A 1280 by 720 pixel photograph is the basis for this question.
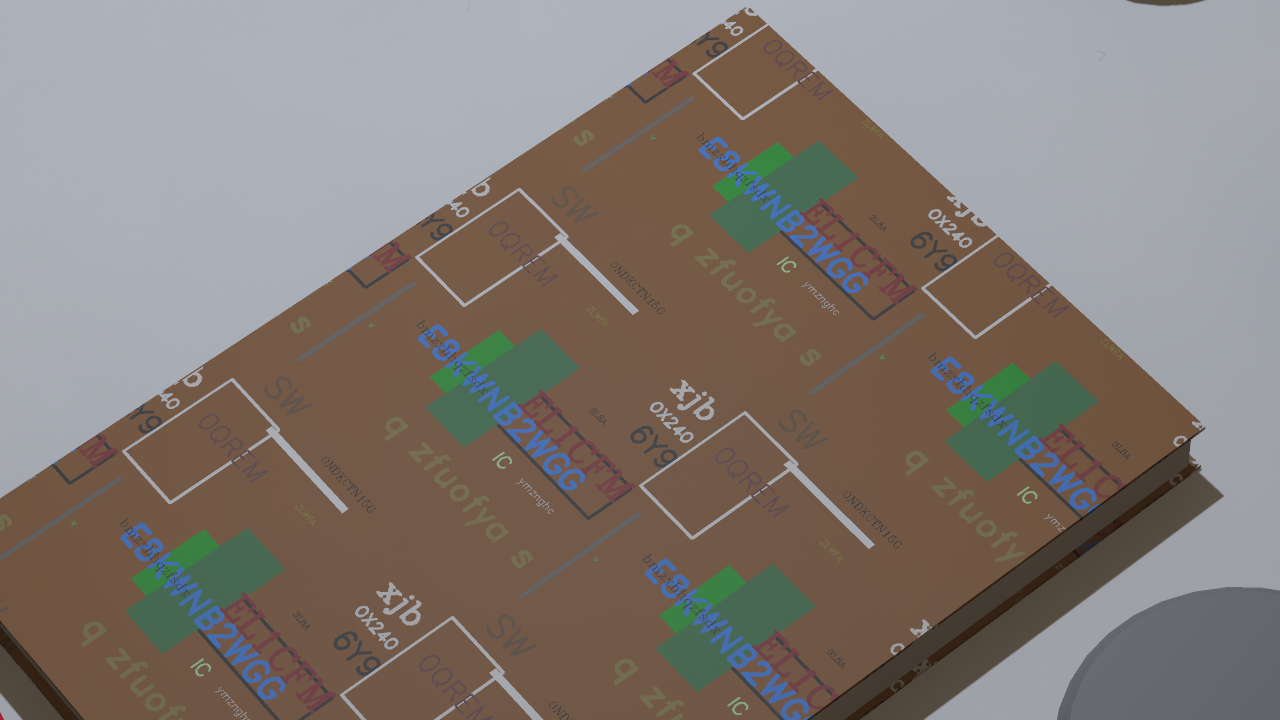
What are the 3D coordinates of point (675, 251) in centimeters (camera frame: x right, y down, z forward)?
(0.7, -2.2, 83.7)

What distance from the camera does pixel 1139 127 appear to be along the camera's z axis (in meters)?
0.87

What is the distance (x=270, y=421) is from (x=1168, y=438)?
17.4 cm

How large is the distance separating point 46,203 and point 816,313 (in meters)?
0.17

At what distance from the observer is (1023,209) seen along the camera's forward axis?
85.7cm

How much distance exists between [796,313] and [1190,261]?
8.4 cm

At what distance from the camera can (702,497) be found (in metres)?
0.80

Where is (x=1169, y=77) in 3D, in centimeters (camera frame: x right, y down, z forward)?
(11.0, -5.9, 87.5)

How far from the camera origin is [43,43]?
894 millimetres

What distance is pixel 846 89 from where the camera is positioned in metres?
0.88

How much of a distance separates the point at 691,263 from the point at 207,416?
10.1cm

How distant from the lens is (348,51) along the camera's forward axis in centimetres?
88.9

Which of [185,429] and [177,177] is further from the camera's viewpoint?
[177,177]

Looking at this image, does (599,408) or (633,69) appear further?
(633,69)

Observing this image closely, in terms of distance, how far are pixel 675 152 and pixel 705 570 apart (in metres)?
0.10

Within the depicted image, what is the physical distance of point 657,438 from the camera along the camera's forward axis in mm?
812

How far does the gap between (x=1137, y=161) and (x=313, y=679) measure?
8.15 inches

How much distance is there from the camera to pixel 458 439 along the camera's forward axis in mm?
814

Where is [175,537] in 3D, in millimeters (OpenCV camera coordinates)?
(-89, 34, 804)

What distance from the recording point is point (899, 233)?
837 mm

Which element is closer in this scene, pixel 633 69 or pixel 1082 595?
pixel 1082 595
